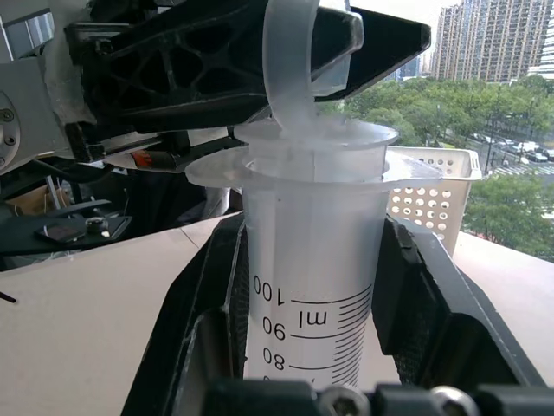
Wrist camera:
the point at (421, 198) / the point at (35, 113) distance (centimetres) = 37.8
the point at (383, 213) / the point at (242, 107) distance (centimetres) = 4.2
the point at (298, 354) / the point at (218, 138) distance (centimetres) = 9.3
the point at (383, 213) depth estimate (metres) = 0.081
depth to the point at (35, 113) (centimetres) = 14.7
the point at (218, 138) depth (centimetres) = 14.5
